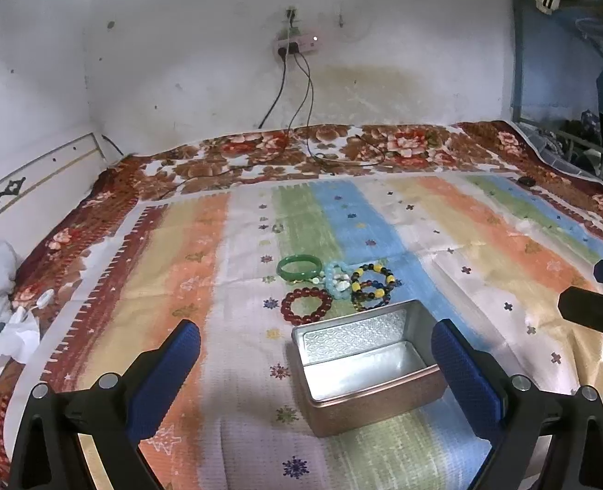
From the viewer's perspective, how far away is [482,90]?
1089 mm

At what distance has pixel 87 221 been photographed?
686mm

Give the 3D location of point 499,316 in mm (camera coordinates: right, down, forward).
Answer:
(275, 101, 318)

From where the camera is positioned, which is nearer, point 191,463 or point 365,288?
point 191,463

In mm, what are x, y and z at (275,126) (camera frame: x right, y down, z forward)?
(-116, -509, 1154)

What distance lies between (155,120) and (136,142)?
14.2cm

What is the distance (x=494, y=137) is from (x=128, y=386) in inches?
57.25

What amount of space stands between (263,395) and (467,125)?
1.359 metres

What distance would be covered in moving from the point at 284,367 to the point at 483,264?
385 millimetres

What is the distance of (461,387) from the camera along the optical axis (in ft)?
0.252

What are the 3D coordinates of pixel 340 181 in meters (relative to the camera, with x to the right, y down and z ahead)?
(0.114, -0.186, 0.809)

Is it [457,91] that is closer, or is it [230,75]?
[230,75]

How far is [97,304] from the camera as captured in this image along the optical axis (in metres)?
0.402

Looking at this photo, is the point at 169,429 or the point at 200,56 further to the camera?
the point at 200,56

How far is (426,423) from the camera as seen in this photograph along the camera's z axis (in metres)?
0.222

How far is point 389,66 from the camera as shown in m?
1.037

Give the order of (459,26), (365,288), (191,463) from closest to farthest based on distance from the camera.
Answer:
(191,463) → (365,288) → (459,26)

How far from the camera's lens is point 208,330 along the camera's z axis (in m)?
0.355

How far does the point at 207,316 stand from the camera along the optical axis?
1.244 ft

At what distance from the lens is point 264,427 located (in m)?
0.235

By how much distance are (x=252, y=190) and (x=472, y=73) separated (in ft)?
4.068

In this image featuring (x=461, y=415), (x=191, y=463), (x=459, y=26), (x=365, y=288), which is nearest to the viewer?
(x=191, y=463)

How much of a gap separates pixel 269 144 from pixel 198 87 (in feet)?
1.365
